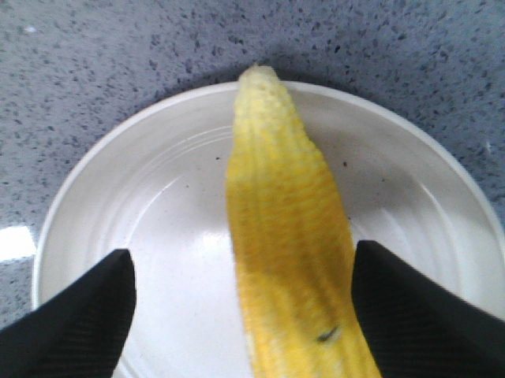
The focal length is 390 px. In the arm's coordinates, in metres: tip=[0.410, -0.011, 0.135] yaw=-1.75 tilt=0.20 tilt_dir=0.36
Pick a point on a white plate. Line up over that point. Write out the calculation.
White plate: at (143, 198)
Going straight down, the gripper lands at: (247, 253)
Offset right in the picture ≈ -0.050 m
Offset up in the picture ≈ 0.006 m
Picture right, in the arm's axes = (cos(yaw), sin(yaw)) = (cos(-1.75), sin(-1.75)) = (-0.178, -0.984)
Picture up, in the arm's axes = (-sin(yaw), cos(yaw)) = (0.984, -0.178)
Move = offset right × picture right + offset up × picture up = -0.050 × (-0.178, -0.984) + 0.006 × (0.984, -0.178) = (0.015, 0.048) m
Goal = tip + move = (0.410, -0.011) + (0.015, 0.048) = (0.425, 0.037) m
Distance to move = √(0.015² + 0.048²) = 0.050 m
Already lined up (within 0.02 m)? 0.050 ≥ 0.02, so no
